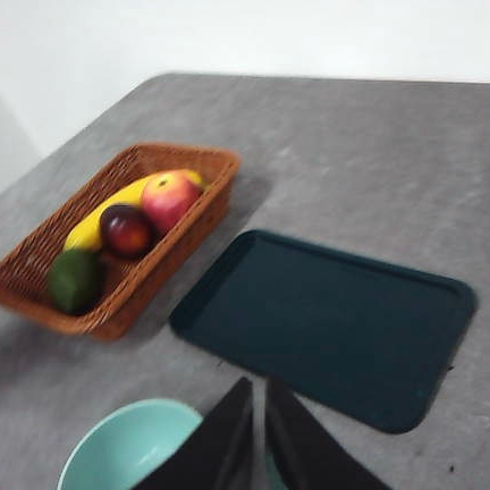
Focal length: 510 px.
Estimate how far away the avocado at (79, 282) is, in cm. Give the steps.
True size ≈ 5.7 cm
Edges: (47, 282), (102, 282)
Size in the image = 102 − 47 = 55 px
Depth = focal length × true size / size in the image = 510 × 5.7 / 55 = 52.9 cm
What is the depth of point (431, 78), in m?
0.729
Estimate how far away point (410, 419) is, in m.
0.392
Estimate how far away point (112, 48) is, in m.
1.003
